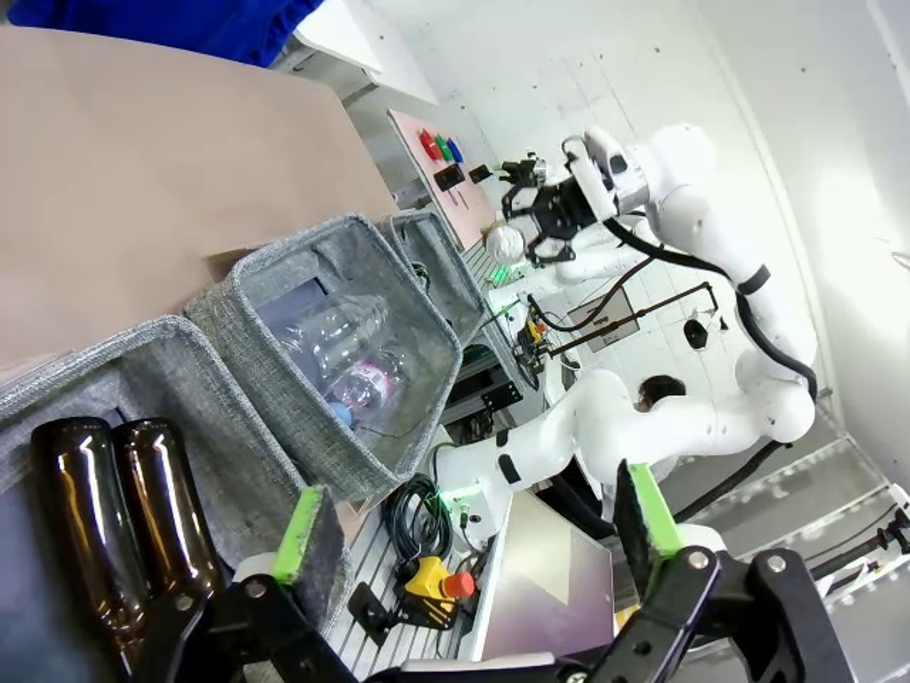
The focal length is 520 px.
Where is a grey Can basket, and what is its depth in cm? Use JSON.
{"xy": [343, 252], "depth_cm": 62.0}
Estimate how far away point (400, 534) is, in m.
0.784
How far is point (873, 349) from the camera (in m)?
2.743
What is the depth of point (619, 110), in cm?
329.4
